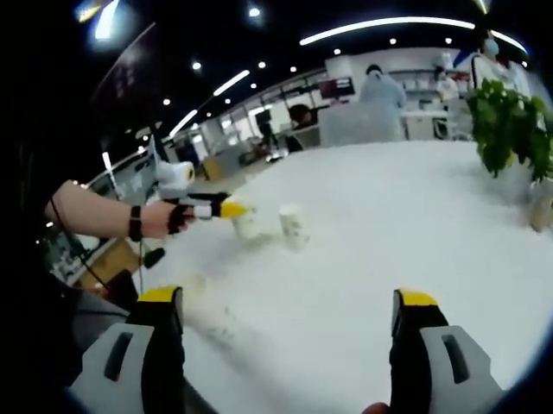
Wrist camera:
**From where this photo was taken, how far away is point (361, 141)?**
98.6 centimetres.

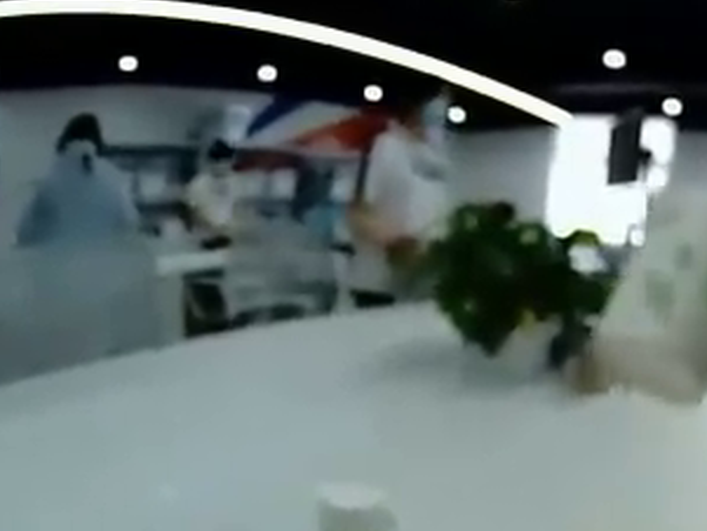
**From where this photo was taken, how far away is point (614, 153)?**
214.4 centimetres.

